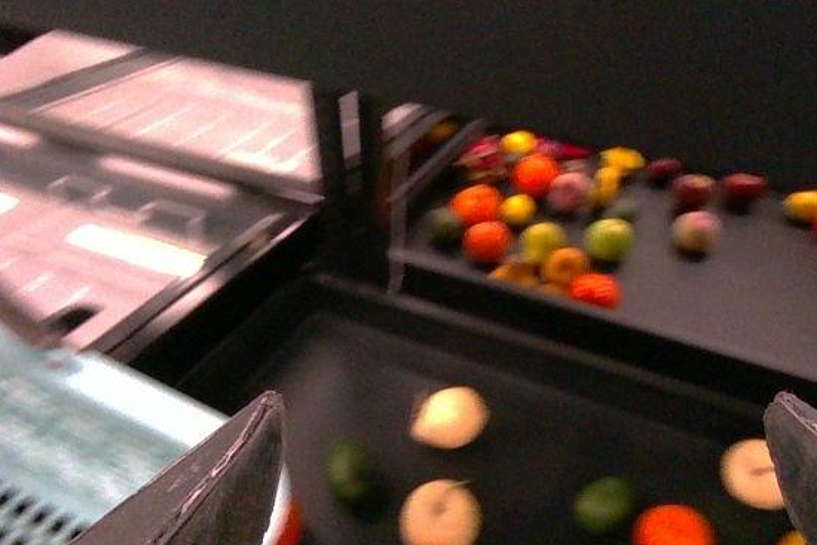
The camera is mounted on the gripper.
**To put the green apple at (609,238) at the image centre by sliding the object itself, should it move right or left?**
left

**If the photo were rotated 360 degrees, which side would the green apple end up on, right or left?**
right

